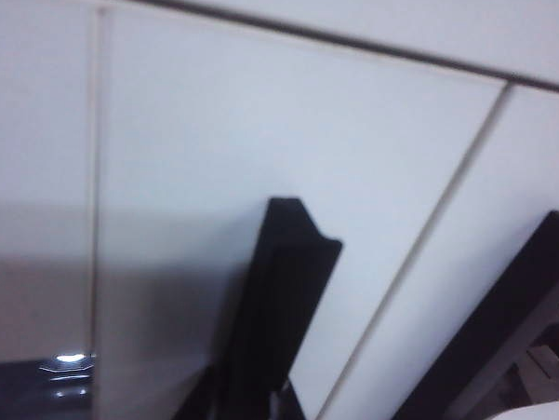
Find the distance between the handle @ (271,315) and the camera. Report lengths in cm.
7.1 cm or so.
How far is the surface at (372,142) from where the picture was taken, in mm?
I'd say 73 mm.
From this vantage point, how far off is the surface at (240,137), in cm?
The depth is 6.4 cm.
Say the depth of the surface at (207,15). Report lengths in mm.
The depth is 54 mm.
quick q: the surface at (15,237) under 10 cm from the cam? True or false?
true
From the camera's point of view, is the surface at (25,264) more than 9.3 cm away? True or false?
false
